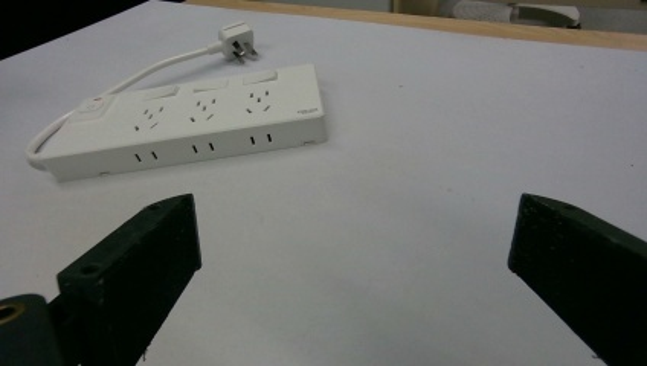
> Which is the closer of the two, the spot at (x=418, y=310) or the spot at (x=40, y=72)?
the spot at (x=418, y=310)
> what is distance of the spot at (x=461, y=269) to the camera
168 mm
> Compute the norm of the vector from the spot at (x=281, y=185) to the spot at (x=170, y=105).
125 mm
> Check whether the distance from the camera to the spot at (x=260, y=337) is below 110 mm.
no
> What is the depth value of the spot at (x=170, y=105)?
270 mm
